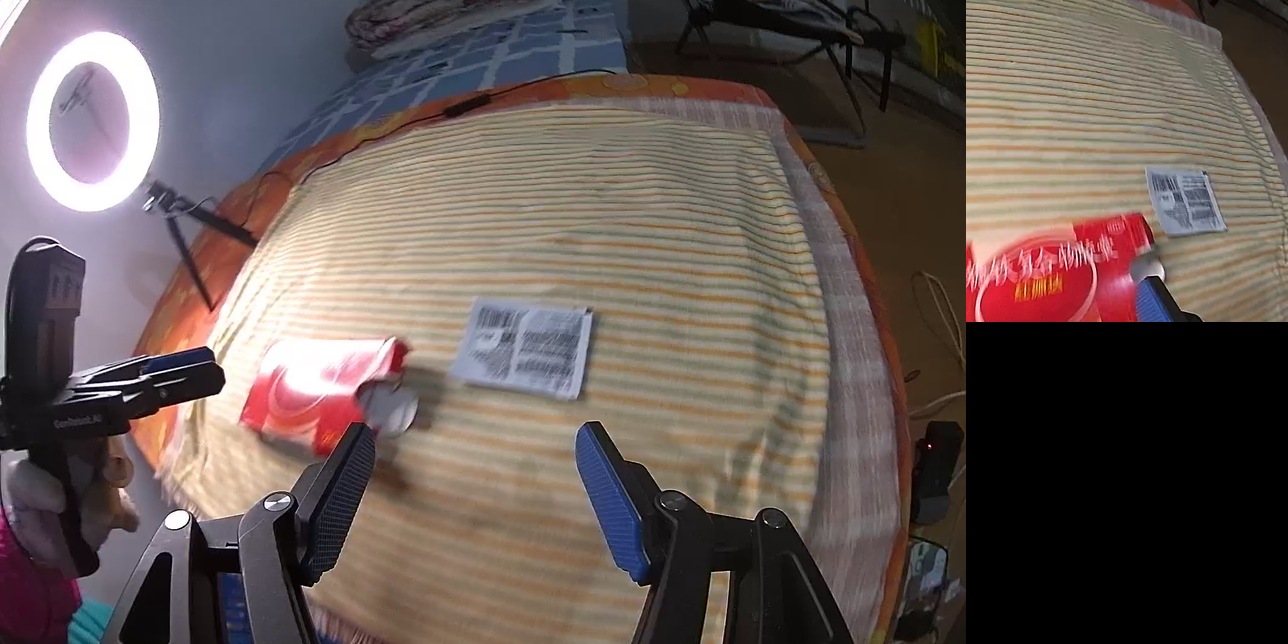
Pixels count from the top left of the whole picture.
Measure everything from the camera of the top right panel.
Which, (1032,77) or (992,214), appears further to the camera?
(1032,77)

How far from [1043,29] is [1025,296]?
254mm

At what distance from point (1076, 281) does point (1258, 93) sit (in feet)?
4.34

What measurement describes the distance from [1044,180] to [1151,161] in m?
0.10

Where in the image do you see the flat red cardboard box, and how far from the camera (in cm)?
(1035,313), 15.7 cm

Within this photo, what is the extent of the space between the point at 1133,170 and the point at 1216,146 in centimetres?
12.6

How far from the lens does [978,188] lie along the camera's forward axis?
7.67 inches

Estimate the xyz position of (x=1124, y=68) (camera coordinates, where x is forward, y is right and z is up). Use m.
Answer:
(0.338, 0.000, 0.094)

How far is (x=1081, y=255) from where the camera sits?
185mm

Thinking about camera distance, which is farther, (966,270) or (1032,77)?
(1032,77)

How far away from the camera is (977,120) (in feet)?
0.72

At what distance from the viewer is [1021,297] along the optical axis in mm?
157

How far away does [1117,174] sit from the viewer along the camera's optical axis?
25.9 cm

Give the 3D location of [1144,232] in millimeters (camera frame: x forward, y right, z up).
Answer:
(215, 12, -46)

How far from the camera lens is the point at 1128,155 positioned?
27.6 cm

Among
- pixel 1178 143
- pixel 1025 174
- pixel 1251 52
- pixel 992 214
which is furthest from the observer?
pixel 1251 52

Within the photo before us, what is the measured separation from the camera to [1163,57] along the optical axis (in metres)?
0.39

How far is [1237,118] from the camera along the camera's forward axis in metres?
0.41
